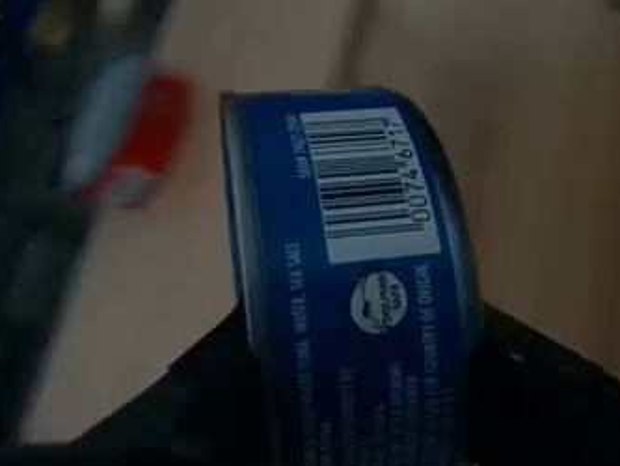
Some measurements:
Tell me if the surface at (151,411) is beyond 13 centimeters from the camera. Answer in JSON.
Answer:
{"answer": false}
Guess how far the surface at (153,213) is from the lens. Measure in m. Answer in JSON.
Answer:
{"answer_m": 0.323}
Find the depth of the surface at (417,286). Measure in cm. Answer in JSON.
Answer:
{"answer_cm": 8.4}
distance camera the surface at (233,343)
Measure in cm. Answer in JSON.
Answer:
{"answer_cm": 8.3}
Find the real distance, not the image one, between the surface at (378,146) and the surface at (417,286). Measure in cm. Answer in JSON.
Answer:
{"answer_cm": 2.3}
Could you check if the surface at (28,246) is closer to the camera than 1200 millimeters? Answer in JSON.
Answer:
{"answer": false}
